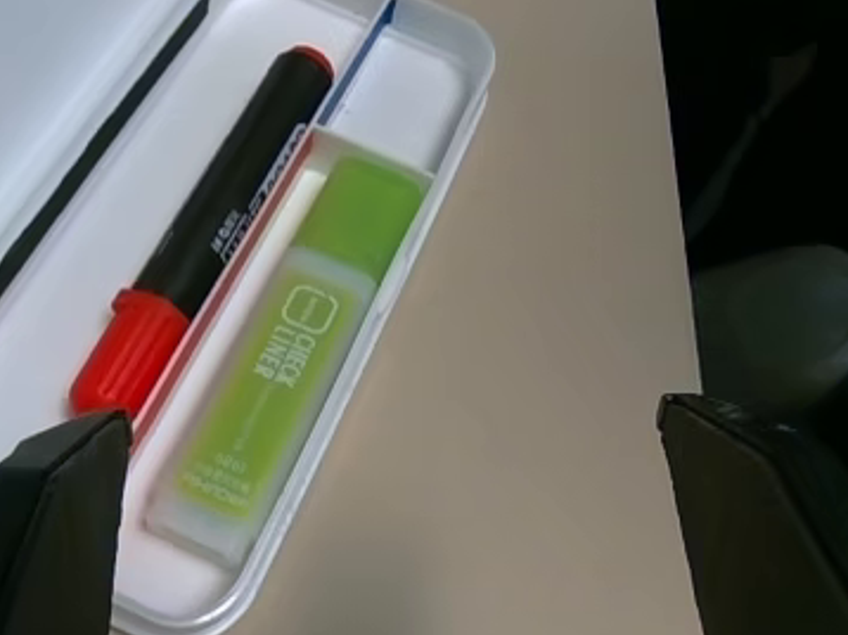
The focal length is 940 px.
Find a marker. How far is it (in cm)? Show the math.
Pixel: (159, 304)
Edges: (176, 220), (233, 255)
Size in the image = √((233 − 176)² + (255 − 220)²) = 67 px
Real size ≈ 1.6 cm
Depth = focal length × real size / size in the image = 940 × 1.6 / 67 = 22.4 cm
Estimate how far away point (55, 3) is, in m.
0.23
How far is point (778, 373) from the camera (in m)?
0.42
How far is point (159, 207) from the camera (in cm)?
24.7
